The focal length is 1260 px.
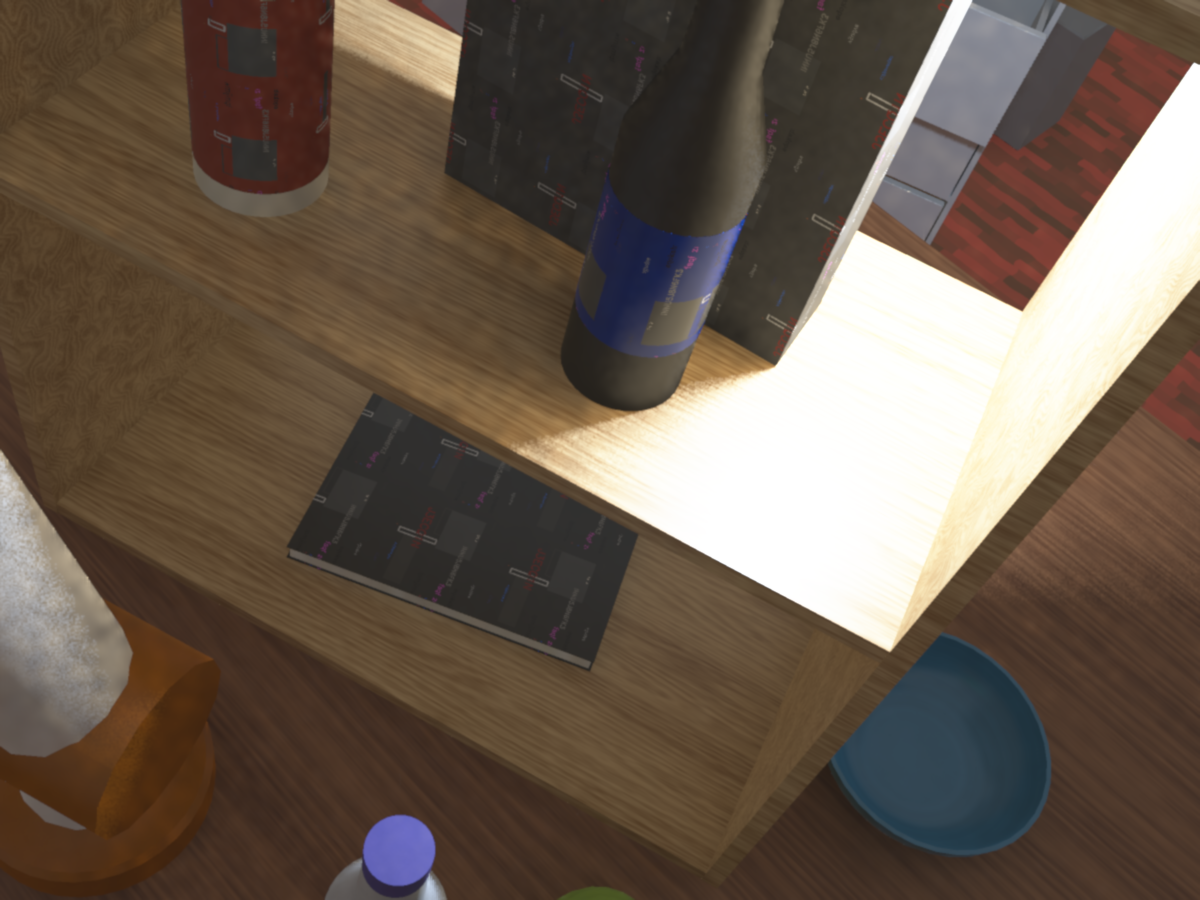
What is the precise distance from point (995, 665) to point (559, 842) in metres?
0.326

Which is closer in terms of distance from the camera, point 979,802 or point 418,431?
point 979,802

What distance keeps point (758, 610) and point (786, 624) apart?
0.072ft

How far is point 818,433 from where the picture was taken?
2.001ft

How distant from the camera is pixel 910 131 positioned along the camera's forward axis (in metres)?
1.698

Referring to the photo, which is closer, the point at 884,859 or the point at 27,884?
the point at 27,884

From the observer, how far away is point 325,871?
0.749 metres

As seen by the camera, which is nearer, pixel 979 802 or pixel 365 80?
pixel 365 80

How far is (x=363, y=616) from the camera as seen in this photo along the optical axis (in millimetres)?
839

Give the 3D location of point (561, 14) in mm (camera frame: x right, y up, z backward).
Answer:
(-17, 192, -558)

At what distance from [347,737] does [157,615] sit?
0.491 feet

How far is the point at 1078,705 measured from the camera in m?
0.923

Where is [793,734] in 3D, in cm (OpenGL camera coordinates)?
(11.0, -16.1, -71.6)

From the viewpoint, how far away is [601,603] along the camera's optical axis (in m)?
0.864

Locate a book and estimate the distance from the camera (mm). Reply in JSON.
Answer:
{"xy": [464, 537], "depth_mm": 873}

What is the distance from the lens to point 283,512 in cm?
87.3

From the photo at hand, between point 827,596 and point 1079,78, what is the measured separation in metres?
2.481

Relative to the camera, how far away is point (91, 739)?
0.602m
